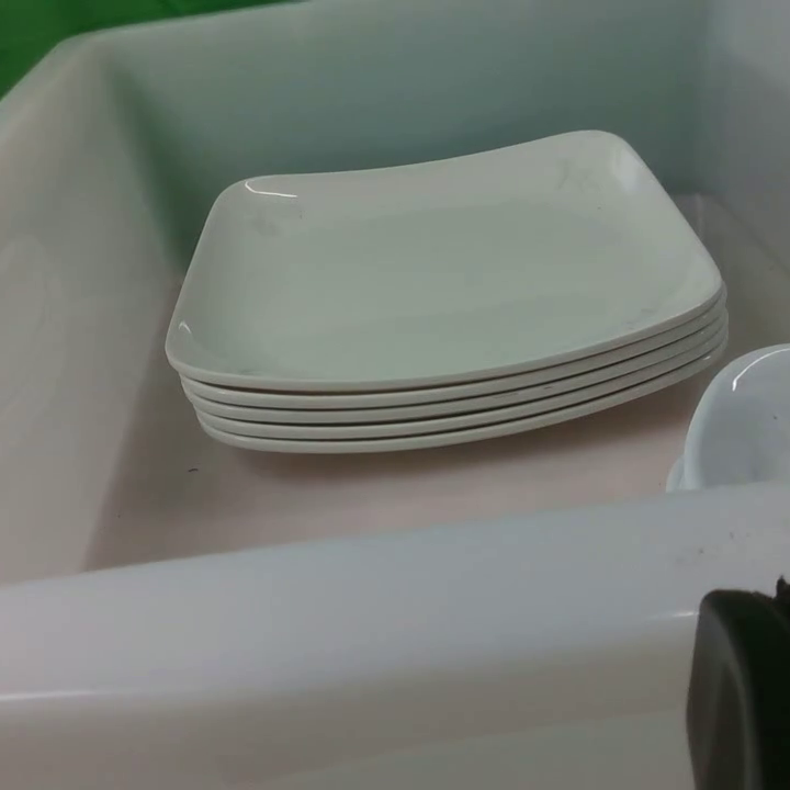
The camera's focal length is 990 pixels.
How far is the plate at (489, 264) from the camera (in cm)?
45.1
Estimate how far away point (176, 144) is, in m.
0.583
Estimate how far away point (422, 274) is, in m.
0.489
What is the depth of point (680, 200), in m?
0.594
